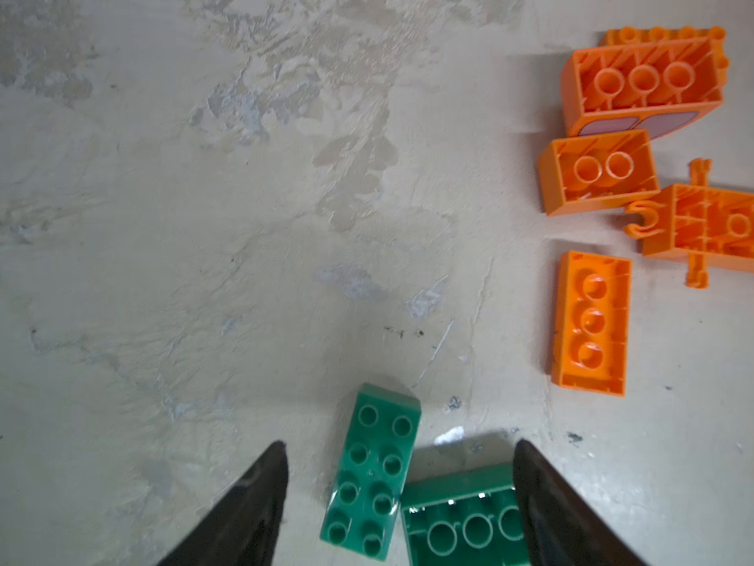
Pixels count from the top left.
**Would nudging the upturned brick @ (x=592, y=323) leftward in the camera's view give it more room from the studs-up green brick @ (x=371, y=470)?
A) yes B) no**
B

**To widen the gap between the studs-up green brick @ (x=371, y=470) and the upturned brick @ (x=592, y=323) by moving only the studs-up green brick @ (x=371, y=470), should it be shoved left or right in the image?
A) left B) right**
A

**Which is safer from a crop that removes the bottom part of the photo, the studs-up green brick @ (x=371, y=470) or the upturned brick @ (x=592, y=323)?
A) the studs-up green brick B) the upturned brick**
B

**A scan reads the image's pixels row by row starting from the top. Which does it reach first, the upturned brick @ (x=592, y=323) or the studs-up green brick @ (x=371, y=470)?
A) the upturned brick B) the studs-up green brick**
A

